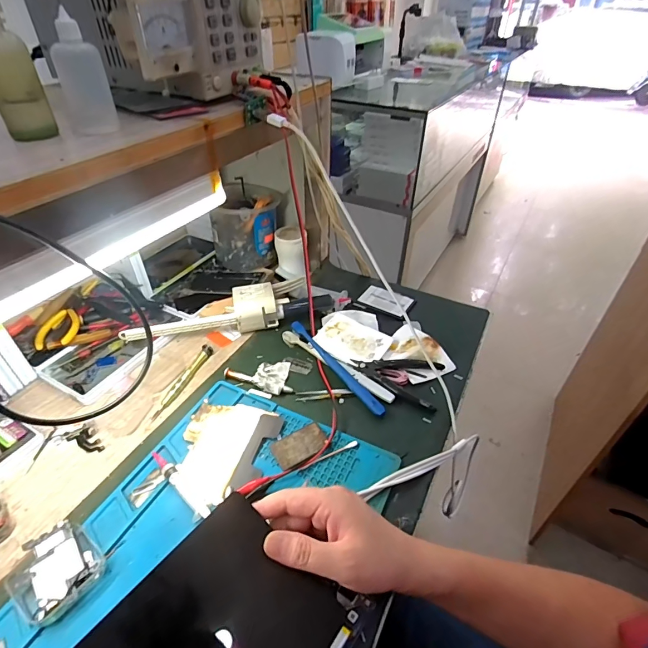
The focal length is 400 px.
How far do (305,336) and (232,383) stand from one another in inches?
4.69

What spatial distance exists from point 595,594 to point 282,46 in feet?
8.089

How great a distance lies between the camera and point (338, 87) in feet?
4.199

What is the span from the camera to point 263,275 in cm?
67.8

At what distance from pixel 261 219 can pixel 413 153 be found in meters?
0.728

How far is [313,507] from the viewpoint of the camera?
31.7 cm

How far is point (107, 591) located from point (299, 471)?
0.194 meters

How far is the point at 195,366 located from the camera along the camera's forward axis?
21.28 inches

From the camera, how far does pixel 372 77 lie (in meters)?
1.261

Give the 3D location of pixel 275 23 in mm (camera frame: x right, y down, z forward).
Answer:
(-238, -1485, 1964)

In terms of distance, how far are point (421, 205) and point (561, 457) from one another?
0.883 meters

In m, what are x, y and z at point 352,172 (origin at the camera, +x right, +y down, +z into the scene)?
(0.092, -0.495, 1.304)

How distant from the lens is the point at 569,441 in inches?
44.48

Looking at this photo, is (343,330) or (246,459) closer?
(246,459)

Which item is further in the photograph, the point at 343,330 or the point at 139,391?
the point at 343,330

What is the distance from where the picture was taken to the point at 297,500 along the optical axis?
0.319 m

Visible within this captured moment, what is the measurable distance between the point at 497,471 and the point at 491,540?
211mm

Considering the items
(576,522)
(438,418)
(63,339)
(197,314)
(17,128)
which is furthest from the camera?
(576,522)

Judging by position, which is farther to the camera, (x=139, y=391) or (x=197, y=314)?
(x=197, y=314)

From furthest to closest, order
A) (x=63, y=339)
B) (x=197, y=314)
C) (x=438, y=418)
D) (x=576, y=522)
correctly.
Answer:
(x=576, y=522)
(x=197, y=314)
(x=63, y=339)
(x=438, y=418)

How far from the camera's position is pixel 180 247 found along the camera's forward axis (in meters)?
0.793

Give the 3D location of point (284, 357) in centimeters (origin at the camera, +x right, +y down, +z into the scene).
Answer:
(-5.6, 4.7, 56.4)

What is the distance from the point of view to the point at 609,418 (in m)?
0.892
